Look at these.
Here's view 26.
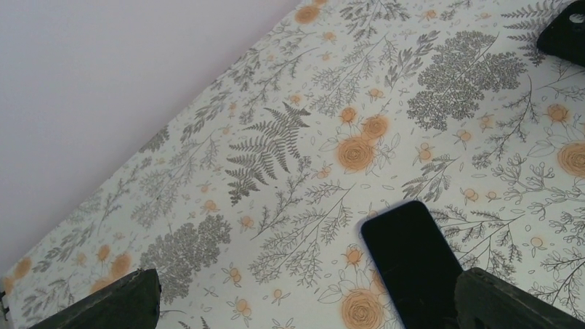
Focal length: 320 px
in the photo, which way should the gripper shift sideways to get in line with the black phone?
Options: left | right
right
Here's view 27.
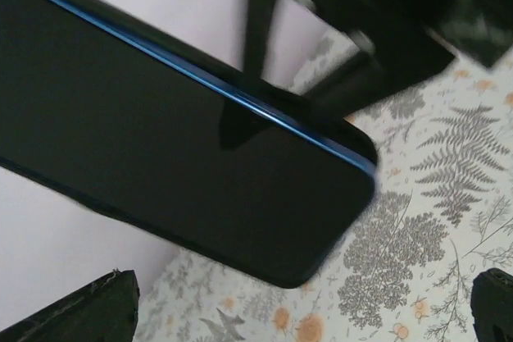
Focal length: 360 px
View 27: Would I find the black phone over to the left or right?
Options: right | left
left
